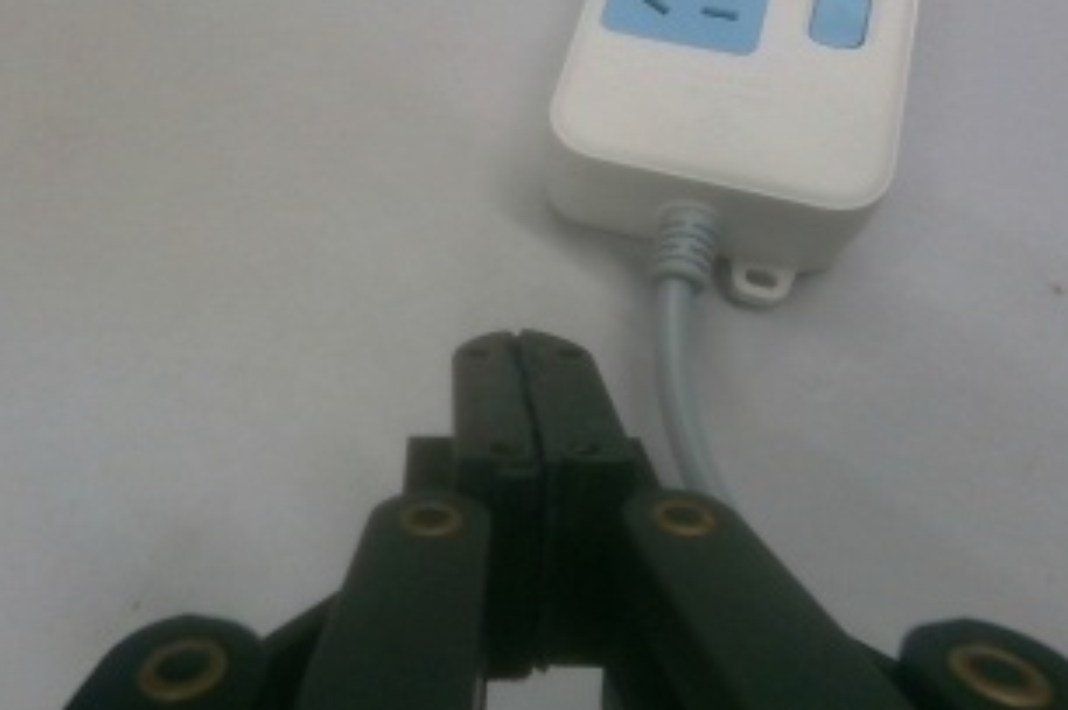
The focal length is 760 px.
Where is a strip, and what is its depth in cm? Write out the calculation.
Location: (730, 82)
Edges: (561, 73), (901, 121)
Span in the image = √((901 − 561)² + (121 − 73)²) = 343 px
Real span ≈ 6.9 cm
Depth = focal length × real span ÷ span in the image = 760 × 6.9 ÷ 343 = 15.3 cm
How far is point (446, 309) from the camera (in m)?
0.176
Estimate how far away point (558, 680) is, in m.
0.145
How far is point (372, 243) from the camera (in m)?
0.184
